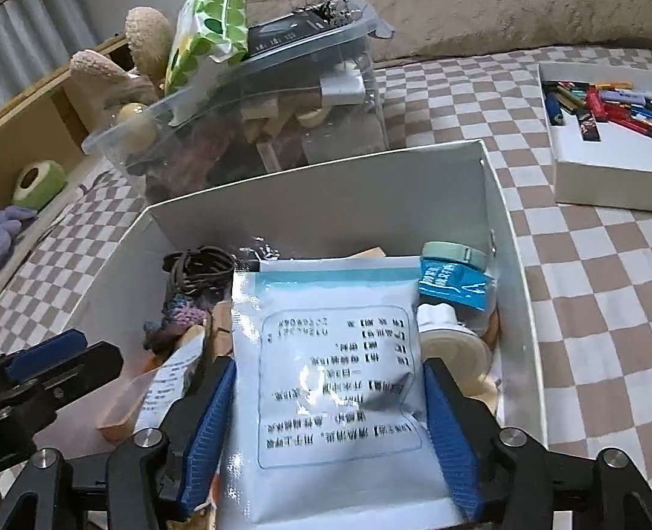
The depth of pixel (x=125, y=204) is 24.8 inches.
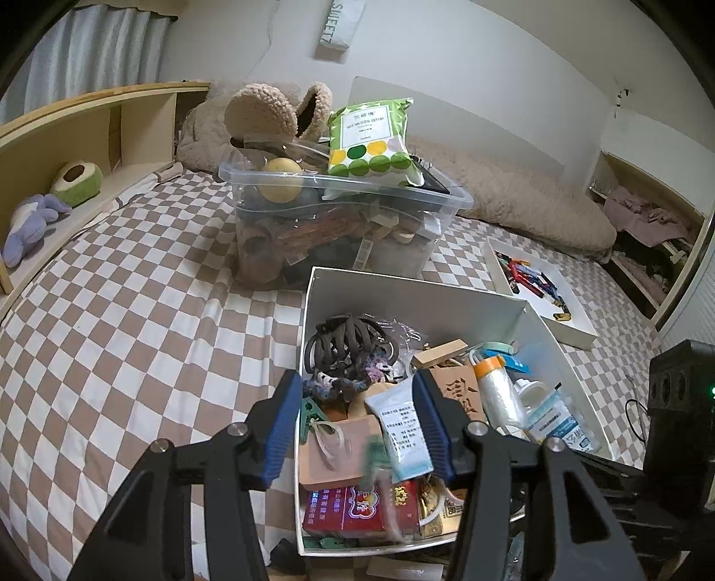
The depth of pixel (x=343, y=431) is 8.7 inches.
